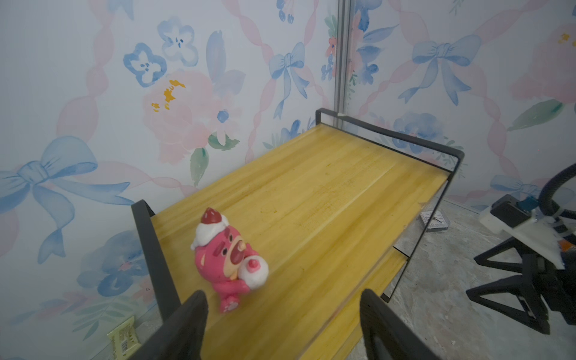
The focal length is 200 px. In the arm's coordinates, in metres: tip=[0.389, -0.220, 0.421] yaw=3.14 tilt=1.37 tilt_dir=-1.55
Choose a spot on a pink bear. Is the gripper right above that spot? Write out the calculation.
Pink bear: pixel (229, 259)
Where the gripper would land: (294, 345)
Offset right in the picture ≈ -0.036 m
Offset up in the picture ≈ 0.034 m
Picture right, in the arm's axes = (cos(yaw), sin(yaw)) = (cos(3.14), sin(3.14)) = (-1.000, 0.002)
Picture up, in the arm's axes = (-sin(yaw), cos(yaw)) = (-0.002, -1.000)
Move = offset right × picture right + offset up × picture up = -0.036 × (-1.000, 0.002) + 0.034 × (-0.002, -1.000) = (0.036, -0.034) m
Target = tip + move = (0.389, -0.220) + (0.036, -0.034) = (0.425, -0.254) m
Length of the move = √(0.036² + (-0.034)²) = 0.050 m
Lined up (within 0.02 m)? 0.050 ≥ 0.02, so no
